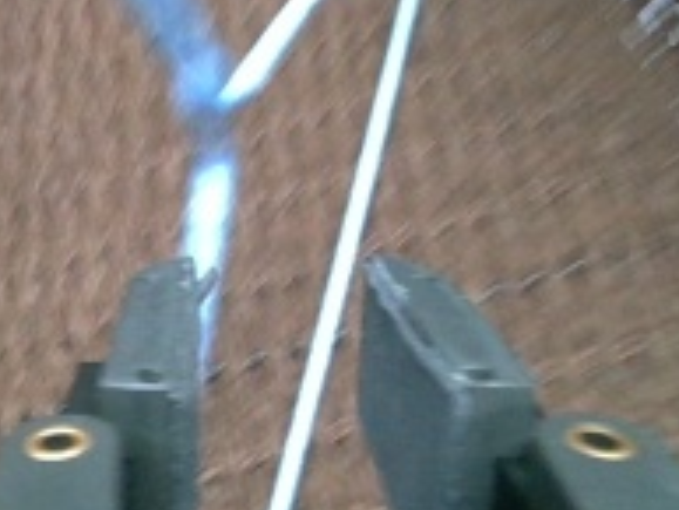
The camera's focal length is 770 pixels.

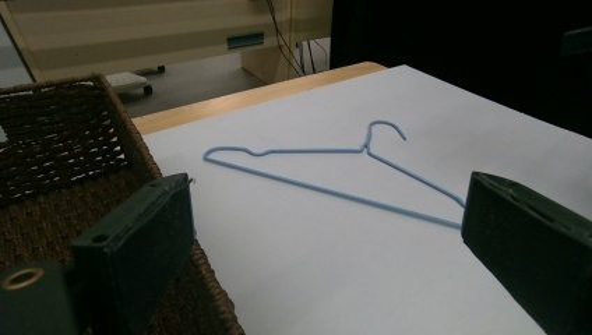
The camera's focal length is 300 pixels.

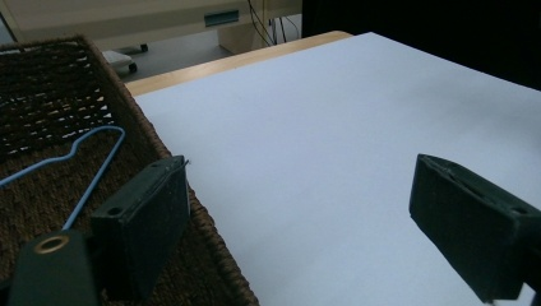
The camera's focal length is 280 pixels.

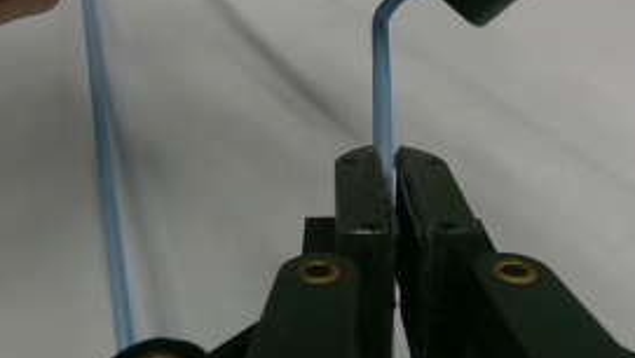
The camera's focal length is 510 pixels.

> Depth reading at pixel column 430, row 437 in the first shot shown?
around 82 millimeters
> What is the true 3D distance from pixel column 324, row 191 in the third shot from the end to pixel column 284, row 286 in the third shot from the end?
around 130 millimeters
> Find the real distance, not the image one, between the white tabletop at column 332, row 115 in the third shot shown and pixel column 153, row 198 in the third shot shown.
around 359 millimeters
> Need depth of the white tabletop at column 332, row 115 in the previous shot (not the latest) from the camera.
around 405 millimeters
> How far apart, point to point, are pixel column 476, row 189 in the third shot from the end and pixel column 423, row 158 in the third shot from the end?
around 361 millimeters
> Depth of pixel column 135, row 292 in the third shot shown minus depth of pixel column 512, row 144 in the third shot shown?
around -297 millimeters
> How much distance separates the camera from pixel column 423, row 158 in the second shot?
around 422 millimeters
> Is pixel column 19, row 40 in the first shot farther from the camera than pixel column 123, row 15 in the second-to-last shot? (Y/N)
N
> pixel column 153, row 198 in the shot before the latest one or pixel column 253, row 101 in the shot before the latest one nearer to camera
pixel column 153, row 198 in the shot before the latest one
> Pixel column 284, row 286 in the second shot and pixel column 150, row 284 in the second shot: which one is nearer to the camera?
pixel column 150, row 284 in the second shot
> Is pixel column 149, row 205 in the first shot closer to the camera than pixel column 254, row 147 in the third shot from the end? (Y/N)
Y
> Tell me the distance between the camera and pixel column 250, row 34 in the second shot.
around 1546 millimeters
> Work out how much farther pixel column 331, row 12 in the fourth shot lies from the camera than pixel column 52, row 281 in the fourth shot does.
around 55 millimeters
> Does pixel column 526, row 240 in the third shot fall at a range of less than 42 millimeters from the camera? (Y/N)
N
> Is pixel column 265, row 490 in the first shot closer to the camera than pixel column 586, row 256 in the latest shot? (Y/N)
N
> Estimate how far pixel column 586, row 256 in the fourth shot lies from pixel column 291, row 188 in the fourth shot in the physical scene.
around 98 millimeters
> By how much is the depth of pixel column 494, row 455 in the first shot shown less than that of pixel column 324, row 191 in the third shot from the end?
282 millimeters
